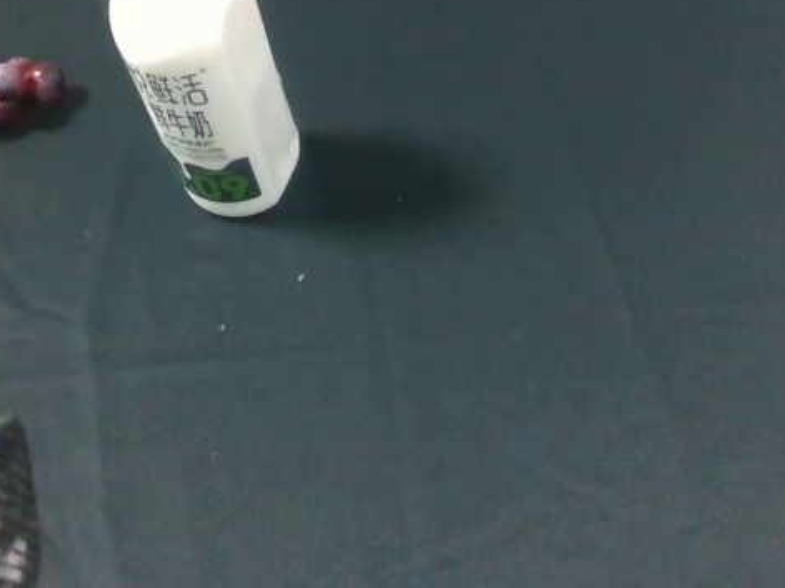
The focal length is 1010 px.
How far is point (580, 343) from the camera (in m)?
0.409
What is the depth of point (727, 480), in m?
0.367
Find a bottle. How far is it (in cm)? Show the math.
Location: (187, 22)
Edges: (129, 69), (262, 25)
Apparent span = √((262 − 129)² + (69 − 25)²) = 140 px
True span ≈ 5.6 cm
Distance from the camera = focal length × true span / apparent span = 1010 × 5.6 / 140 = 40.4 cm
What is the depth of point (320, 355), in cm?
41.9
